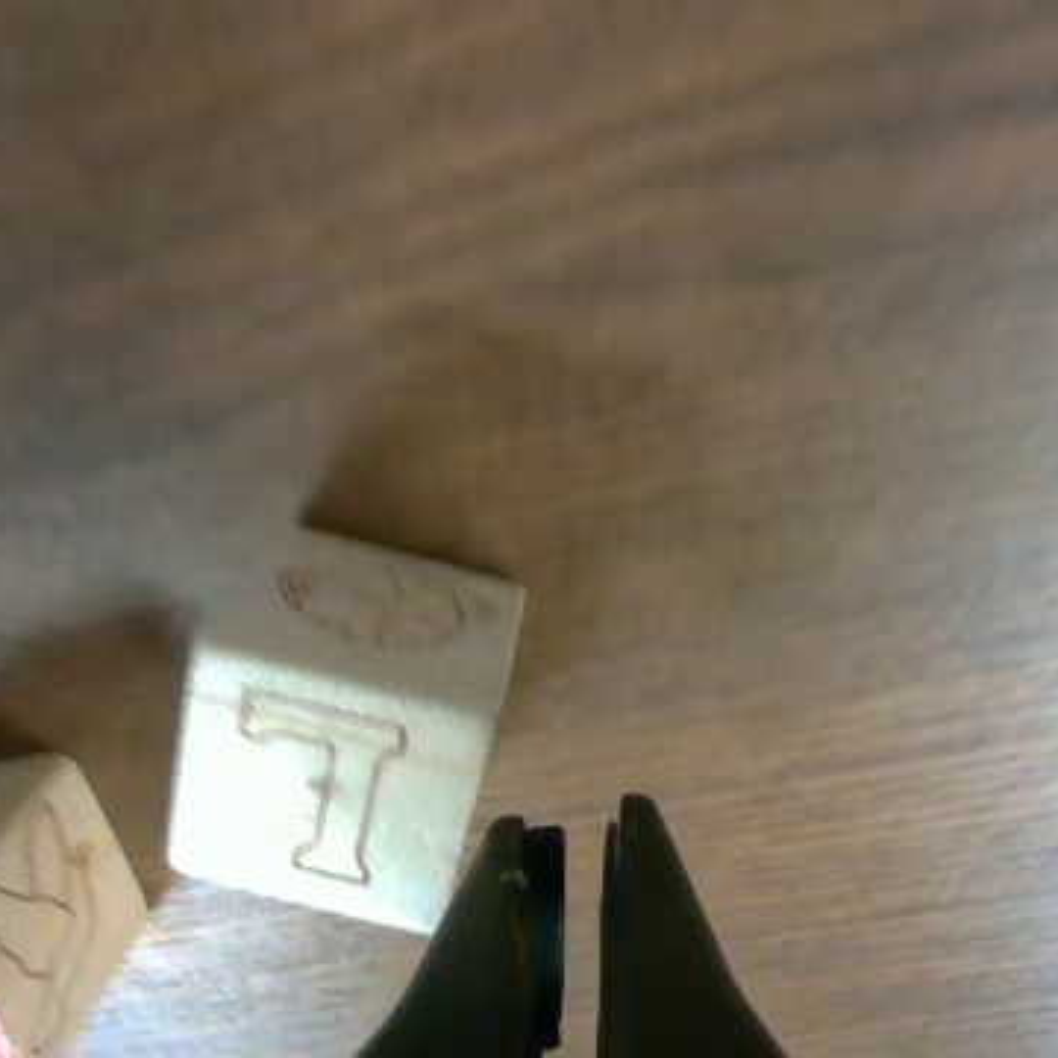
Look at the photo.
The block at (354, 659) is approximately 3.1 centimetres in width.
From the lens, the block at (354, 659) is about 10.1 centimetres away.
